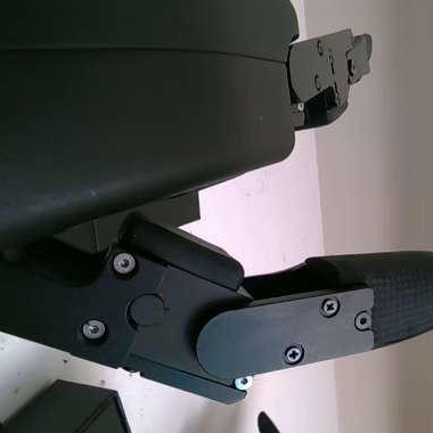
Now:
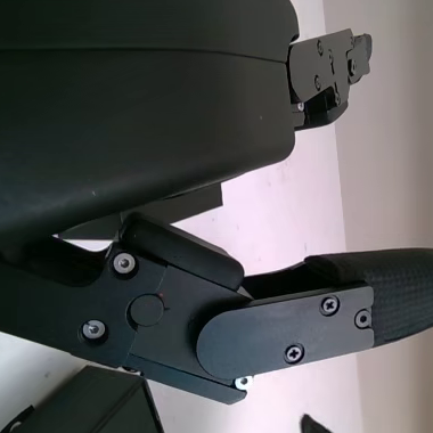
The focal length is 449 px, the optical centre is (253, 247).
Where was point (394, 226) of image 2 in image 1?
[372, 237]
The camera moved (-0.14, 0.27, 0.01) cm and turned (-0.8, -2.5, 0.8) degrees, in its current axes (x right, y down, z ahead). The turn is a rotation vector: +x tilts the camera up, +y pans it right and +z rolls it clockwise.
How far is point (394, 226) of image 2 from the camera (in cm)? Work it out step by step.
In image 1: (372, 237)
Lens distortion: small
Without the rotation = (372, 237) rotated by (0.8, 2.5, -0.8) degrees = (393, 229)
Disparity in y = 229 - 226 = 3 px, too small to triangulate
Depth ≈ 40.9 cm
